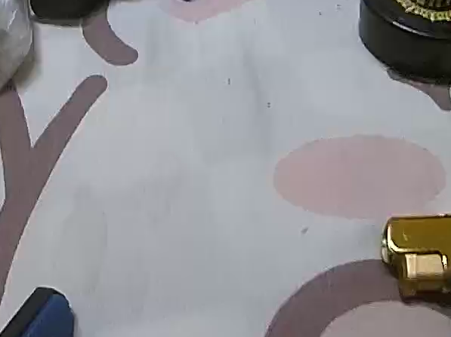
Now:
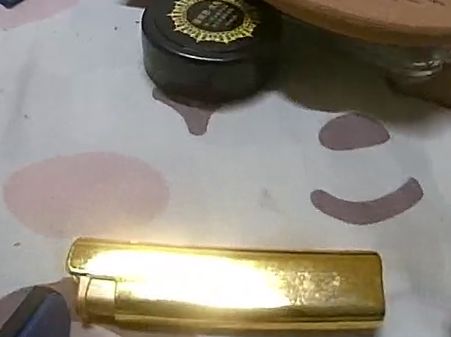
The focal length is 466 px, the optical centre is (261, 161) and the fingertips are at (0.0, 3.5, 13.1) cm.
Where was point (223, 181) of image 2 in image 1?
out of view
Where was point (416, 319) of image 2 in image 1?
out of view
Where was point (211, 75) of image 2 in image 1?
[439, 53]
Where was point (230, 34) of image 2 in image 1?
out of view
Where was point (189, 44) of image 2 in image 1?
[422, 24]
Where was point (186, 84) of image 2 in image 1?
[414, 63]
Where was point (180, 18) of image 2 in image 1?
[404, 0]
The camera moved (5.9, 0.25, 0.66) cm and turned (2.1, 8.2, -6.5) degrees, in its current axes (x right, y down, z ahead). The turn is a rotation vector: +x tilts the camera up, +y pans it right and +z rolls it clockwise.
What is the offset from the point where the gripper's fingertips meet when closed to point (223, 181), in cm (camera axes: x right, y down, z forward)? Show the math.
Same point in image 1: out of view, so can't triangulate
Depth by eye ≈ 13.2 cm
Right of the camera = (x − centre x) × depth ÷ focal length = (223 − 261) × 13.2 ÷ 466 = -1.1 cm
Down from the camera = (y − centre y) × depth ÷ focal length = (181 − 161) × 13.2 ÷ 466 = 0.6 cm
From the fingertips = (right, down, depth) − fingertips = (-1.1, 0.6, 13.2) − (0.0, 3.5, 13.1) = (-1.1, -2.9, 0.1) cm
Between the fingers? no
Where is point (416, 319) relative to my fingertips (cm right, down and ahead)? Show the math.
Same point in image 1: out of view, so can't triangulate
Depth by eye ≈ 11.3 cm
Right of the camera ≈ 4.1 cm
Down from the camera ≈ 4.2 cm
From the fingertips = (right, down, depth) − fingertips = (4.1, 4.2, 11.3) − (0.0, 3.5, 13.1) = (4.1, 0.7, -1.8) cm
Between the fingers? maybe
